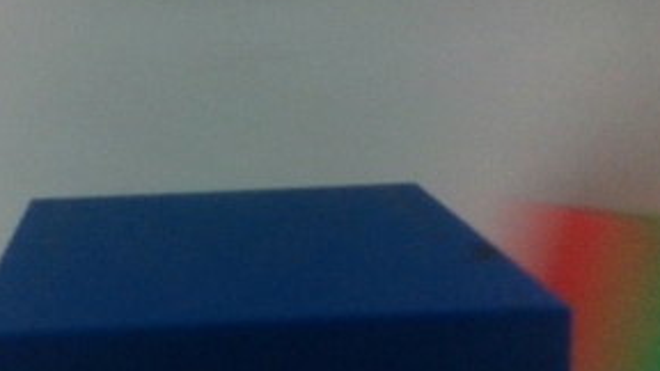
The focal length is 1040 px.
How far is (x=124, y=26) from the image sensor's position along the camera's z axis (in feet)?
0.728

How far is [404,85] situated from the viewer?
9.43 inches

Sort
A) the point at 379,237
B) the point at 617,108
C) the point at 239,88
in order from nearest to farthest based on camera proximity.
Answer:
the point at 379,237, the point at 239,88, the point at 617,108

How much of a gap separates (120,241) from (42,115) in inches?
4.33

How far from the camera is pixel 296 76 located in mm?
233

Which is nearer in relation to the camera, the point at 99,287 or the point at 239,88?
the point at 99,287

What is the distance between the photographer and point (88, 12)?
0.719ft

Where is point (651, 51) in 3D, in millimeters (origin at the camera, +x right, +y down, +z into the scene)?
(75, -32, 255)

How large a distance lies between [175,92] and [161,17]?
0.017 meters

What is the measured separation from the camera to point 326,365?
0.091 m

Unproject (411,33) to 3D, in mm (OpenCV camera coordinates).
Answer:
(18, -35, 238)

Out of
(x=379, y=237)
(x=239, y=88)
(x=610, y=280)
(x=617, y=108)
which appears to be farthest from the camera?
(x=617, y=108)

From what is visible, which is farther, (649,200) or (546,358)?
(649,200)

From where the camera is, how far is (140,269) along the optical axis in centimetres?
10.6

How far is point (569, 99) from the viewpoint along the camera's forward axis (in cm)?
25.1

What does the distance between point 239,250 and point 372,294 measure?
0.072 ft

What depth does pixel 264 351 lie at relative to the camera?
9.0 cm

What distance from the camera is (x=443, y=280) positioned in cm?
10.3

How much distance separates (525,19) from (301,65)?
0.176ft

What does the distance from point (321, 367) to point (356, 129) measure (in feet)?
0.493

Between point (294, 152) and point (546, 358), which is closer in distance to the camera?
point (546, 358)

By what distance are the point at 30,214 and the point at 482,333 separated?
0.075 m

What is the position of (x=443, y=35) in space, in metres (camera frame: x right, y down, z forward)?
(0.026, -0.034, 0.240)
